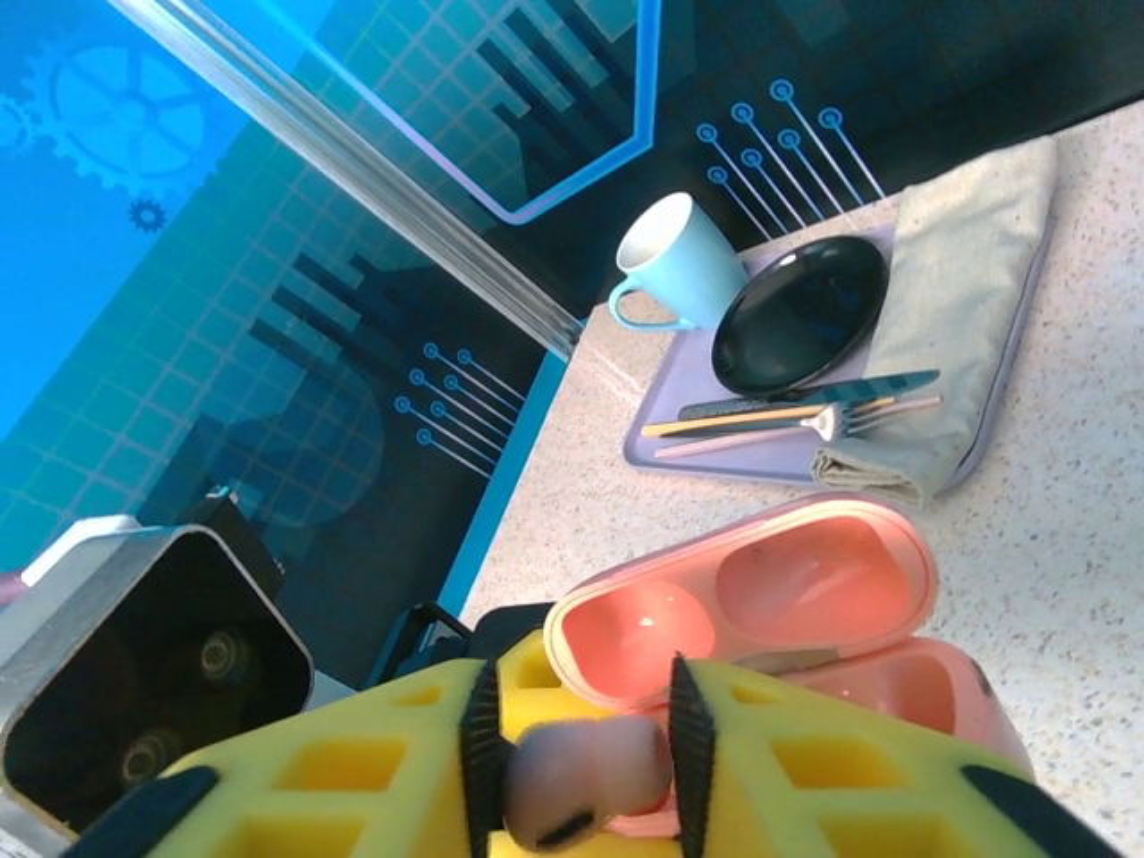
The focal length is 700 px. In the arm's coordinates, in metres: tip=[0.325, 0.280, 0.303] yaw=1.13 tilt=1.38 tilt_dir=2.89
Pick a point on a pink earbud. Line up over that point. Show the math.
Pink earbud: at (576, 780)
Spot straight below the gripper: (584, 696)
Offset right in the image ≈ 0.000 m
Offset up in the image ≈ -0.012 m
Image right, in the arm's axes = (cos(yaw), sin(yaw)) = (cos(1.13), sin(1.13)) = (0.427, 0.904)
Image up, in the arm's axes = (-sin(yaw), cos(yaw)) = (-0.904, 0.427)
Move = offset right · image right + offset up · image up = 0.000 · (0.427, 0.904) + (-0.012) · (-0.904, 0.427) = (0.011, -0.005) m
Target = tip + move = (0.325, 0.280) + (0.011, -0.005) = (0.336, 0.275) m
Distance to move = √(0.011² + (-0.005)²) = 0.012 m
Already lined up (within 0.02 m)? 0.012 < 0.02, so yes
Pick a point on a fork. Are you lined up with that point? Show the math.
Fork: at (841, 424)
Spot straight below the gripper: (584, 696)
Offset right in the image ≈ -0.022 m, after correcting for the viewing angle (in raw pixels, the point is right of the landing spot)
Offset up in the image ≈ 0.291 m
Image right, in the arm's axes = (cos(yaw), sin(yaw)) = (cos(1.13), sin(1.13)) = (0.427, 0.904)
Image up, in the arm's axes = (-sin(yaw), cos(yaw)) = (-0.904, 0.427)
Move = offset right · image right + offset up · image up = -0.022 · (0.427, 0.904) + 0.291 · (-0.904, 0.427) = (-0.272, 0.104) m
Target = tip + move = (0.325, 0.280) + (-0.272, 0.104) = (0.053, 0.384) m
Distance to move = √((-0.272)² + 0.104²) = 0.291 m
Lined up (within 0.02 m)? 0.291 ≥ 0.02, so no
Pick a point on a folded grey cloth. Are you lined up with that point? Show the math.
Folded grey cloth: at (966, 288)
Spot straight below the gripper: (584, 696)
Offset right in the image ≈ 0.080 m
Offset up in the image ≈ 0.332 m
Image right, in the arm's axes = (cos(yaw), sin(yaw)) = (cos(1.13), sin(1.13)) = (0.427, 0.904)
Image up, in the arm's axes = (-sin(yaw), cos(yaw)) = (-0.904, 0.427)
Move = offset right · image right + offset up · image up = 0.080 · (0.427, 0.904) + 0.332 · (-0.904, 0.427) = (-0.266, 0.214) m
Target = tip + move = (0.325, 0.280) + (-0.266, 0.214) = (0.059, 0.494) m
Distance to move = √((-0.266)² + 0.214²) = 0.341 m
Lined up (within 0.02 m)? 0.341 ≥ 0.02, so no
